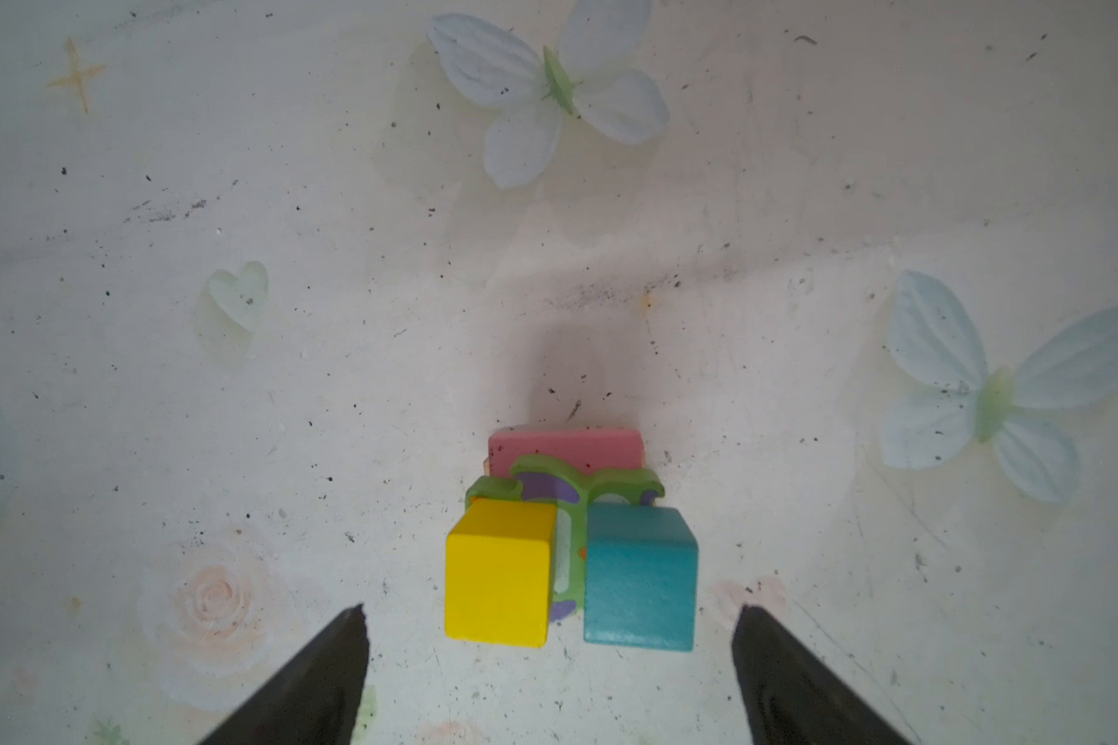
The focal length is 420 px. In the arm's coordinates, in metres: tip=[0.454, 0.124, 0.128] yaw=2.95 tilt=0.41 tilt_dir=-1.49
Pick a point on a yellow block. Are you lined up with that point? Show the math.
Yellow block: pixel (499, 573)
Where the gripper would land: (557, 577)
Offset right in the image ≈ -0.016 m
Offset up in the image ≈ 0.001 m
Image right, in the arm's axes = (cos(yaw), sin(yaw)) = (cos(2.95), sin(2.95)) = (-0.982, 0.190)
Image up, in the arm's axes = (-sin(yaw), cos(yaw)) = (-0.190, -0.982)
Move = offset right * image right + offset up * image up = -0.016 * (-0.982, 0.190) + 0.001 * (-0.190, -0.982) = (0.016, -0.004) m
Target = tip + move = (0.454, 0.124) + (0.016, -0.004) = (0.470, 0.120) m
Distance to move = sqrt(0.016^2 + (-0.004)^2) = 0.016 m
Lined up (within 0.02 m)? 0.016 < 0.02, so yes
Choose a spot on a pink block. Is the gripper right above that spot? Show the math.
Pink block: pixel (567, 449)
Where the gripper would land: (557, 577)
Offset right in the image ≈ -0.001 m
Offset up in the image ≈ 0.024 m
Image right, in the arm's axes = (cos(yaw), sin(yaw)) = (cos(2.95), sin(2.95)) = (-0.982, 0.190)
Image up, in the arm's axes = (-sin(yaw), cos(yaw)) = (-0.190, -0.982)
Move = offset right * image right + offset up * image up = -0.001 * (-0.982, 0.190) + 0.024 * (-0.190, -0.982) = (-0.004, -0.024) m
Target = tip + move = (0.454, 0.124) + (-0.004, -0.024) = (0.450, 0.100) m
Distance to move = sqrt((-0.004)^2 + (-0.024)^2) = 0.024 m
Lined up (within 0.02 m)? 0.024 >= 0.02, so no
